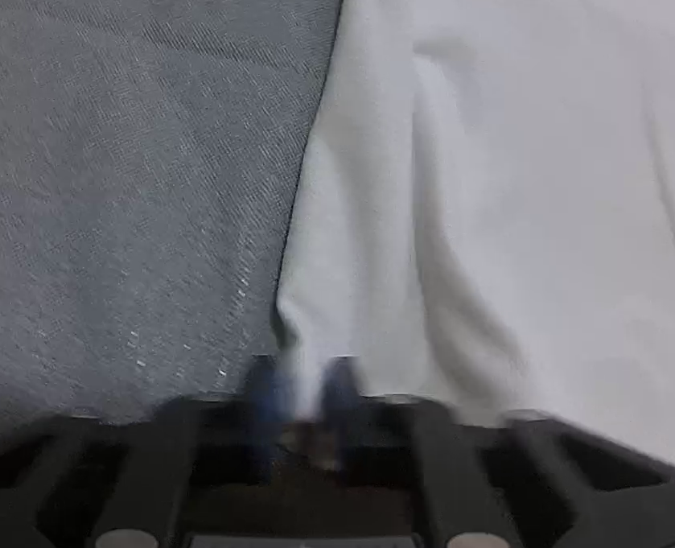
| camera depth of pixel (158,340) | 164 millimetres |
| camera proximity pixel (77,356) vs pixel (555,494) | pixel (555,494) |
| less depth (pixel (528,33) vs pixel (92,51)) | pixel (92,51) |
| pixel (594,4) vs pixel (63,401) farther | pixel (594,4) |
